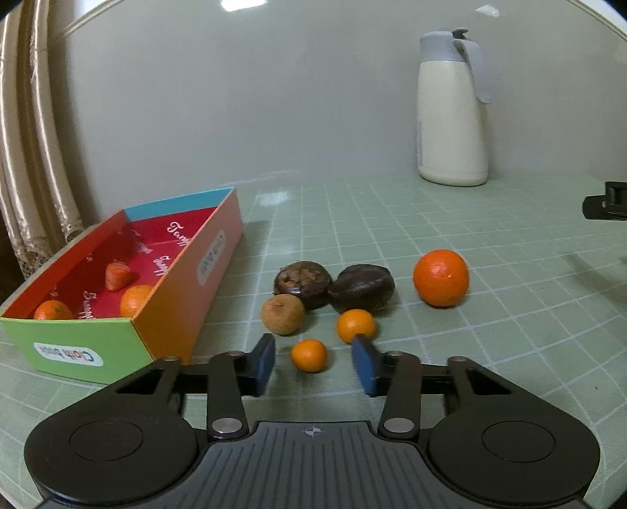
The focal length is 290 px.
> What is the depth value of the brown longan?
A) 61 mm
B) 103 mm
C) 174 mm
C)
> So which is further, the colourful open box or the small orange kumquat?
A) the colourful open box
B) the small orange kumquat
A)
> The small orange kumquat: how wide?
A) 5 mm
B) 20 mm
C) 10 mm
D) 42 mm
B)
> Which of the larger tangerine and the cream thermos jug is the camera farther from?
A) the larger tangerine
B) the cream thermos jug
B)
